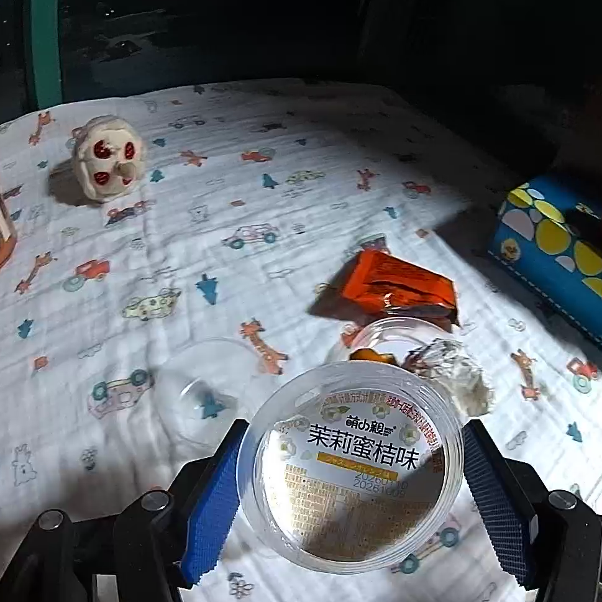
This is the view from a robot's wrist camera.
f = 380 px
Seen from the camera, does reaching the orange wrapper at x=385, y=283 from its right put the hand between the small plush toy at x=109, y=168 and the orange wrapper at x=385, y=283?
no
If a spotlight sweeping sideways lit the orange wrapper at x=385, y=283 first and then the small plush toy at x=109, y=168, which way was it moving, right or left?
left
When a scanner sweeps this picture from top to bottom, does it reach the orange wrapper at x=385, y=283 later than the small plush toy at x=109, y=168?
yes
